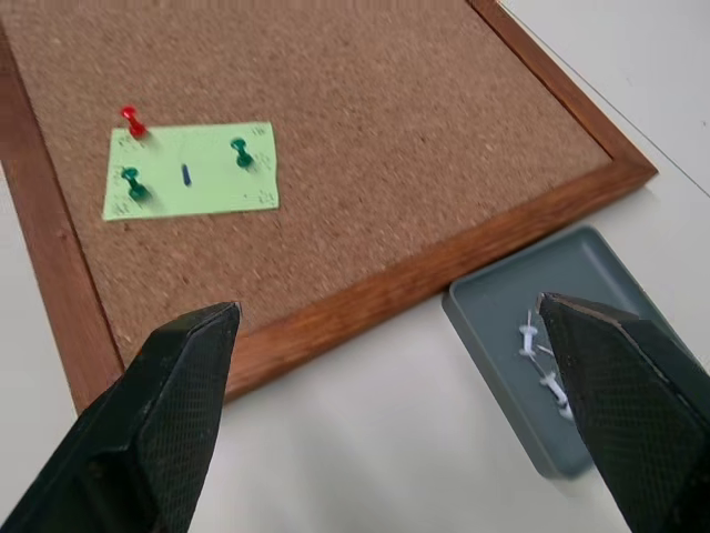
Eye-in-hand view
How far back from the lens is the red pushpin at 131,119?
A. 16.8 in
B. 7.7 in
B
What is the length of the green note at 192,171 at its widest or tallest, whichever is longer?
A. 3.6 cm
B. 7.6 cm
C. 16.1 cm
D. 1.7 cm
B
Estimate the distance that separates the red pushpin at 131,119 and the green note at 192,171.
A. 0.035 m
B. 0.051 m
A
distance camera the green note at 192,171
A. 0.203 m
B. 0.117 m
A
